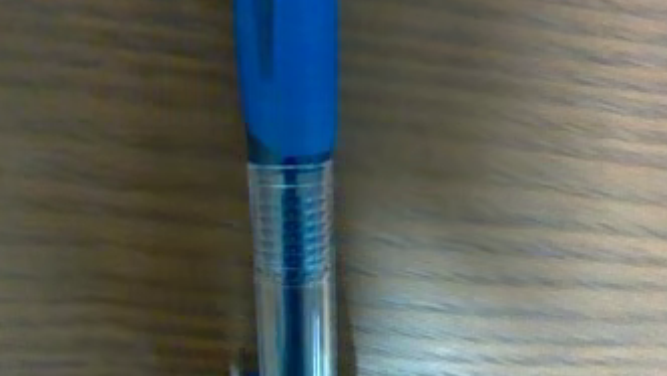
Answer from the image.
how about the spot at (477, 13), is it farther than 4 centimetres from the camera yes
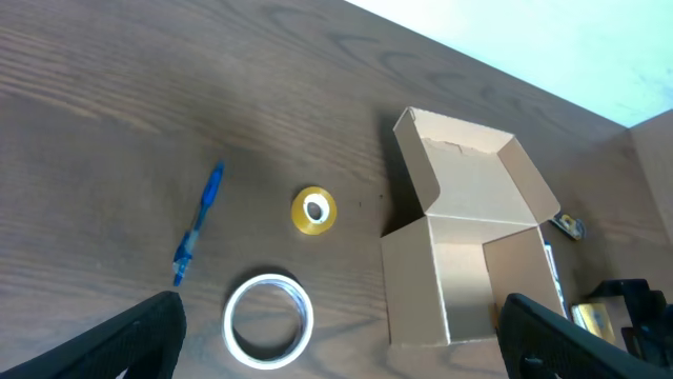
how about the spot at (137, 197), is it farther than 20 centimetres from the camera yes
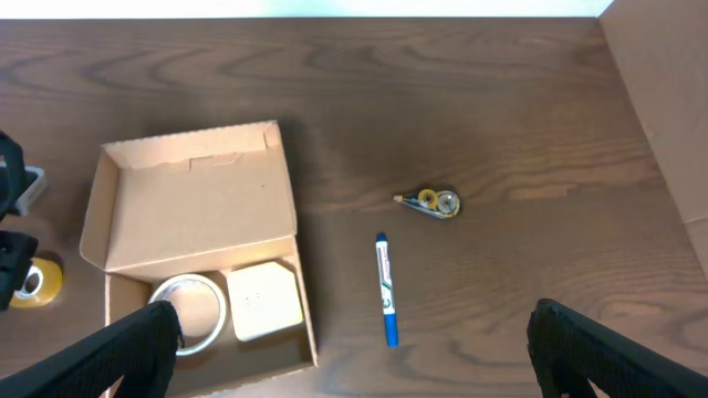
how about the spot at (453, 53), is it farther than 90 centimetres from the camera no
